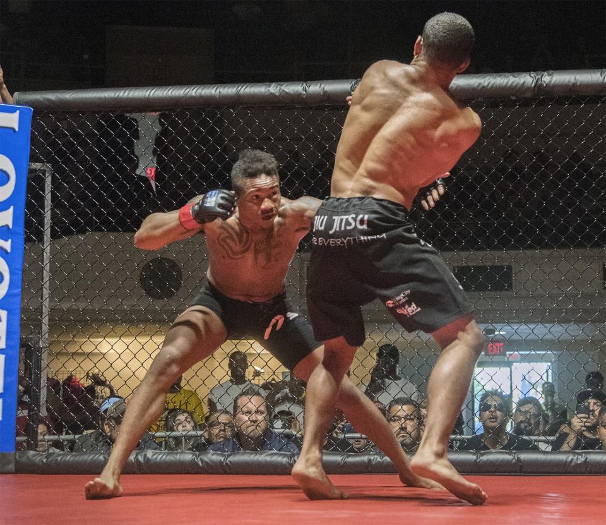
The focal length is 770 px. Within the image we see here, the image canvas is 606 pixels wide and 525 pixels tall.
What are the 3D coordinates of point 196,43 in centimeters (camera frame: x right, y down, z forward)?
(-128, -263, 927)

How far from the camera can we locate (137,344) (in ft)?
31.0

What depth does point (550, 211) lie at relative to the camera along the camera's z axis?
715 cm

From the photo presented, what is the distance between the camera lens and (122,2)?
970cm

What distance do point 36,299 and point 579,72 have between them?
612 cm

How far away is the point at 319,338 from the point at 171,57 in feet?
26.2

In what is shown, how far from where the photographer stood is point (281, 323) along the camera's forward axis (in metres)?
2.33

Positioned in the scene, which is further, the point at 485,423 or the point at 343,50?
the point at 343,50

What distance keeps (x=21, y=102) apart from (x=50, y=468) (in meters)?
1.43

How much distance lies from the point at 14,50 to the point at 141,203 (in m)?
3.01

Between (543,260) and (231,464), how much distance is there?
5.54 metres

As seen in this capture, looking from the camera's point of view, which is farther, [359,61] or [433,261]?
[359,61]

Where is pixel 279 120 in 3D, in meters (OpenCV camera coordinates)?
(-0.23, -1.36, 7.41)

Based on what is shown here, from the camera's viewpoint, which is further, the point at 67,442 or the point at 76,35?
the point at 76,35

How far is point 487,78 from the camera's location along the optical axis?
284cm

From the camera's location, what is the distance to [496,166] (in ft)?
24.3

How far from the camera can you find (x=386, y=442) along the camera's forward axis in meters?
2.21

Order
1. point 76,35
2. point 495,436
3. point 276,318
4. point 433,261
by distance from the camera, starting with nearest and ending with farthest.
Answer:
point 433,261 → point 276,318 → point 495,436 → point 76,35

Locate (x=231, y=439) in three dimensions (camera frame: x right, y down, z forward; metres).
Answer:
(-0.29, 0.71, 3.11)

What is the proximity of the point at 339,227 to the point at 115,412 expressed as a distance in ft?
6.38

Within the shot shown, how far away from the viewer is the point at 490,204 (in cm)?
756

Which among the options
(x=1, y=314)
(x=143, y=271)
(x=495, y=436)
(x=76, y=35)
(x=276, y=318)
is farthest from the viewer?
(x=76, y=35)

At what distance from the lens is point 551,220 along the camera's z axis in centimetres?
760
